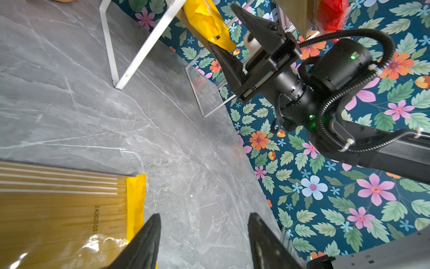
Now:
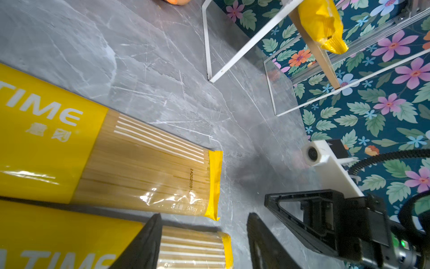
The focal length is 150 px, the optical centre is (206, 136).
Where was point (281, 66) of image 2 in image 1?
[205, 72]
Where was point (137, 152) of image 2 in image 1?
out of view
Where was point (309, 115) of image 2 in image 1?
[235, 113]
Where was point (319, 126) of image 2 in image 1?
[243, 121]
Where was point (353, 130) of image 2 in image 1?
[266, 120]
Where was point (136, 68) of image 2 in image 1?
out of view
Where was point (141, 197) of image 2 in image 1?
out of view
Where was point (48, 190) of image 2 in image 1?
out of view
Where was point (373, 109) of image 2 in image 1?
hidden
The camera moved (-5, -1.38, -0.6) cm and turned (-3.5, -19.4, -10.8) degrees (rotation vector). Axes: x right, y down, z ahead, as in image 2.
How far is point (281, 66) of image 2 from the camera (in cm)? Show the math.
In image 1: (205, 72)
Lens distortion: small, but non-square pixels can throw off triangulation
Depth ≈ 70.3 cm
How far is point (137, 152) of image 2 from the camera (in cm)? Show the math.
In image 1: out of view, so can't triangulate
Depth ≈ 14.7 cm
